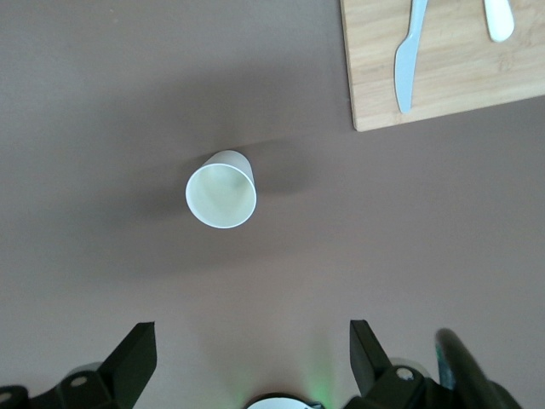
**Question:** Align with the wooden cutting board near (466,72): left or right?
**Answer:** right

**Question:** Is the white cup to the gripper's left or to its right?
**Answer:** left

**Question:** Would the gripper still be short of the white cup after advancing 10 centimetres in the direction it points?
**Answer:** yes

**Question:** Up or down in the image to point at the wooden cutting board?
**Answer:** up

